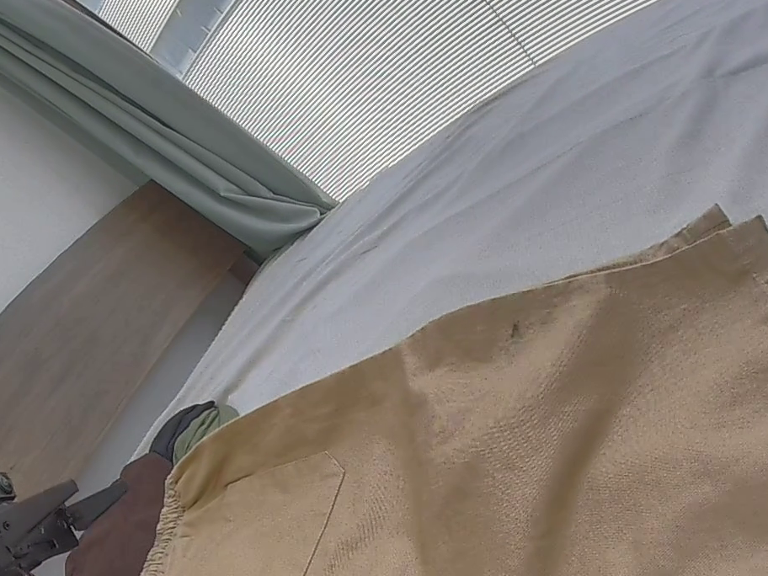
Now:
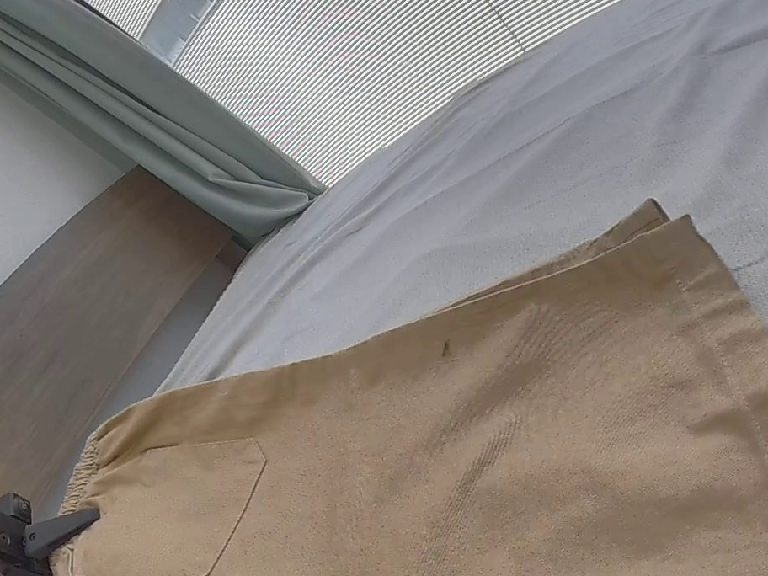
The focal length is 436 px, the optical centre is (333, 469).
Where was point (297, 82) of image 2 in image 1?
[308, 97]
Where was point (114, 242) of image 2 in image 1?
[127, 256]
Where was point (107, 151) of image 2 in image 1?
[120, 164]
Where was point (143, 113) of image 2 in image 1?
[156, 128]
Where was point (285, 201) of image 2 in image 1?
[296, 216]
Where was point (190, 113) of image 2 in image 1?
[203, 128]
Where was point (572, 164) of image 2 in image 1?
[583, 190]
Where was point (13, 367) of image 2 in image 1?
[28, 379]
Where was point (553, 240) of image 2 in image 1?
[566, 269]
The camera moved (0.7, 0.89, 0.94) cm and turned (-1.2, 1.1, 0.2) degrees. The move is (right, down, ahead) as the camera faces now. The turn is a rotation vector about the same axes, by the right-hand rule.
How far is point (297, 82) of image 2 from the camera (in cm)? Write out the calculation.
Match in image 1: (308, 97)
Lens distortion: too large to triangulate
Estimated depth ≈ 90.5 cm
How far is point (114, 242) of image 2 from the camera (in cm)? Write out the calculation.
Match in image 1: (127, 256)
Lens distortion: too large to triangulate
Estimated depth ≈ 105.8 cm
